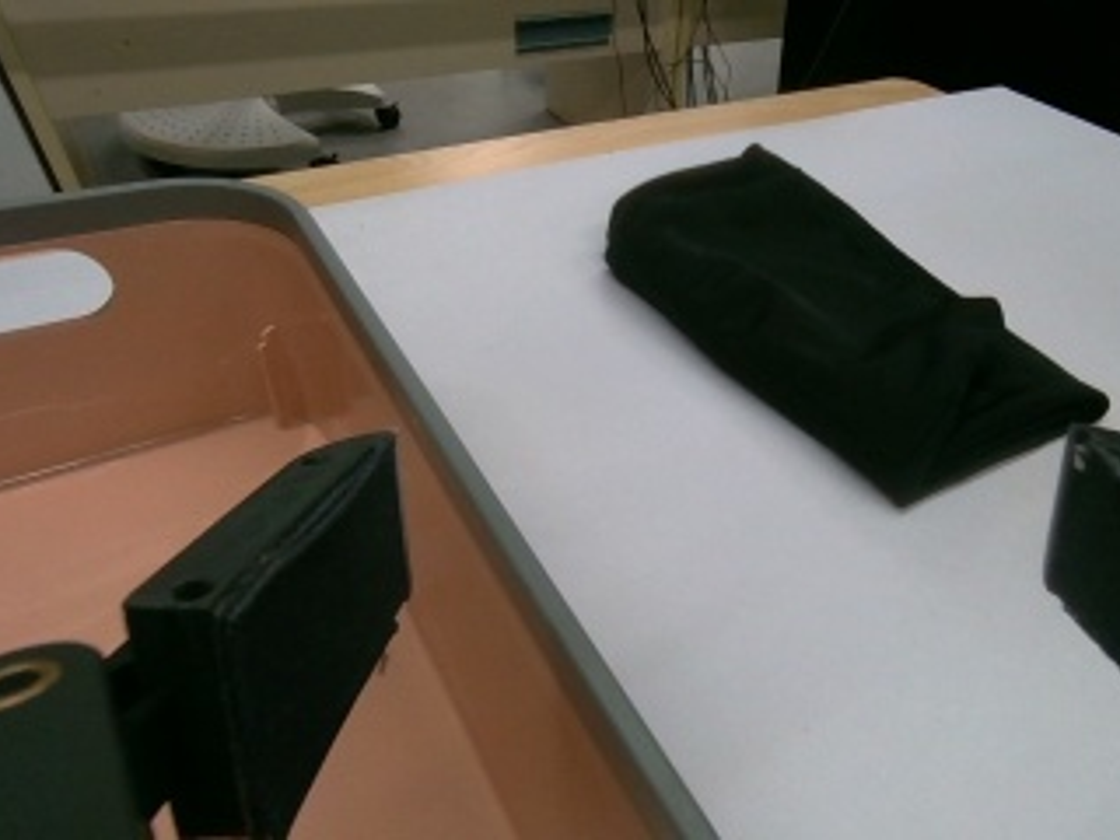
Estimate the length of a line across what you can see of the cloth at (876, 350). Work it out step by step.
Real size ≈ 21.1 cm
Edge pixels: (655, 179), (1013, 455)
Apparent size = √((1013 - 655)² + (455 - 179)²) = 452 px
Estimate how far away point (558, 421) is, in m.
0.29
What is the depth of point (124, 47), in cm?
114.0
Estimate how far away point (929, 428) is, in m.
0.27
